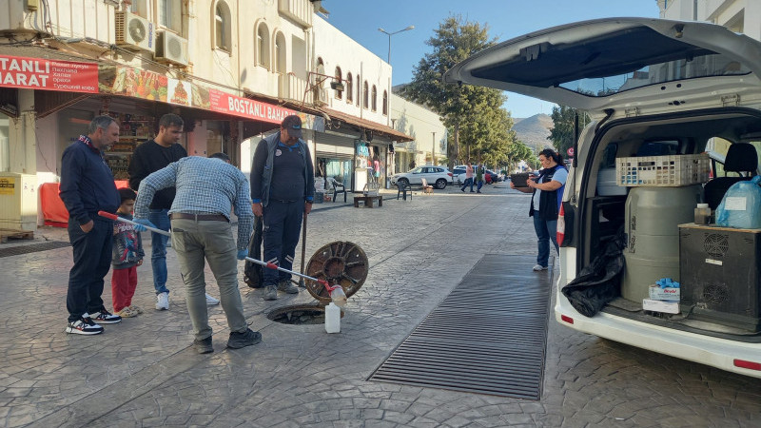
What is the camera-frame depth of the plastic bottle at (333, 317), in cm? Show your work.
Opposite edges: (332, 302), (332, 333)
Real size parallel to the image plane ~ 26.2 cm
Size in the image = 333 - 302 = 31 px
Focal length ~ 580 px
Depth = focal length * real size / size in the image = 580 * 26.2 / 31 = 490.2 cm
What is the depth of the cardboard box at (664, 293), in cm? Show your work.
Opposite edges: (648, 292), (679, 295)
Real size parallel to the image plane ~ 21.3 cm
Size in the image = sqrt((679 - 648)**2 + (295 - 292)**2) = 31 px
Depth = focal length * real size / size in the image = 580 * 21.3 / 31 = 398.5 cm
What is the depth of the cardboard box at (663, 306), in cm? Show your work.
Opposite edges: (642, 304), (679, 308)
Real size parallel to the image plane ~ 25.7 cm
Size in the image = sqrt((679 - 642)**2 + (308 - 304)**2) = 37 px
Depth = focal length * real size / size in the image = 580 * 25.7 / 37 = 402.9 cm
